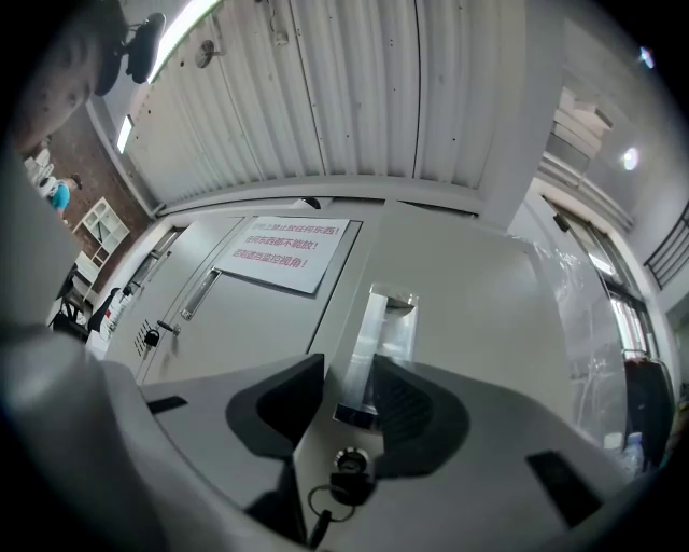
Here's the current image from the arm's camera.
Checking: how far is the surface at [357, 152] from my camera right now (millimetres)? 1080 mm
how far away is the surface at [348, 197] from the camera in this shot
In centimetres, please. 124.3 cm
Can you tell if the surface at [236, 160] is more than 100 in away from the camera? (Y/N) N
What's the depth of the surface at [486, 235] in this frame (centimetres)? 22.7 cm
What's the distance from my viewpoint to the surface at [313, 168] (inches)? 50.5 in
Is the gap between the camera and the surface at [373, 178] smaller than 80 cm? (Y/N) N
